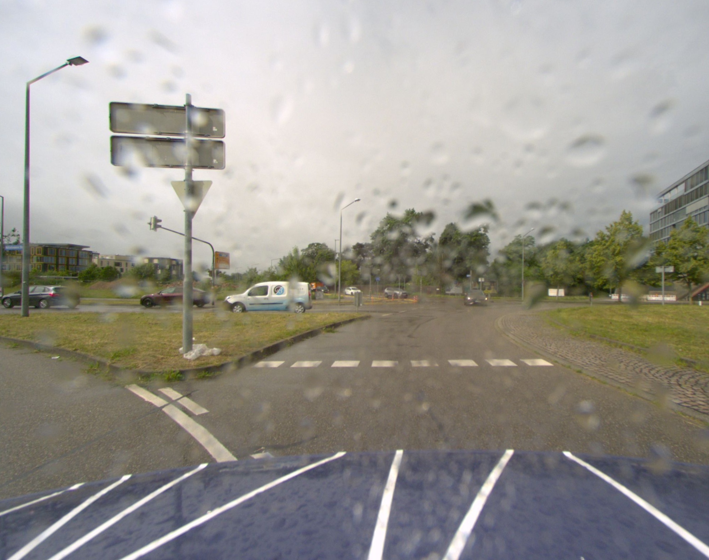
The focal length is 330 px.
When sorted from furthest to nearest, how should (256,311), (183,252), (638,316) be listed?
(256,311) > (638,316) > (183,252)

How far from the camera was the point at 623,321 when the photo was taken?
11188mm

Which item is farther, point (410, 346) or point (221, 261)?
point (221, 261)

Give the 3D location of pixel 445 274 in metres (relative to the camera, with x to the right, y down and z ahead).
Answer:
(17.11, -0.93, 58.17)

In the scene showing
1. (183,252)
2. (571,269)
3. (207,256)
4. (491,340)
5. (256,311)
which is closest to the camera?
(183,252)

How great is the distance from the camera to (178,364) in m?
6.56

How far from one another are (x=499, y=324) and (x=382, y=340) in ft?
18.8

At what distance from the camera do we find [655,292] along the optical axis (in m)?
55.5

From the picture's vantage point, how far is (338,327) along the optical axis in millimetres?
12693

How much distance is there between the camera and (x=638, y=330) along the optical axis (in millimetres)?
9053

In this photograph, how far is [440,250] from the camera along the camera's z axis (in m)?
62.8

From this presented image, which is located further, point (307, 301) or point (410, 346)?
point (307, 301)

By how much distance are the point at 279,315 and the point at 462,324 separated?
8.76m

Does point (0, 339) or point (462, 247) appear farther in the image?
point (462, 247)

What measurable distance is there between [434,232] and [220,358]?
7508 cm

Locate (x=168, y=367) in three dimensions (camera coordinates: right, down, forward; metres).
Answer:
(-3.31, 1.60, 6.48)

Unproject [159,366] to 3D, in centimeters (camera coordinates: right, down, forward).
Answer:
(-346, 158, 647)

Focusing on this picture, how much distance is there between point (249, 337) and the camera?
9.67 m

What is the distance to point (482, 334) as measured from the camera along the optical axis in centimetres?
1040

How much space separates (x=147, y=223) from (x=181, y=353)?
19.6m

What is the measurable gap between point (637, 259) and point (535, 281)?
30.4 metres

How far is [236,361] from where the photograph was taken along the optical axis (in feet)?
22.3

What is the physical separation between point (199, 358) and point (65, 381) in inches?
79.9
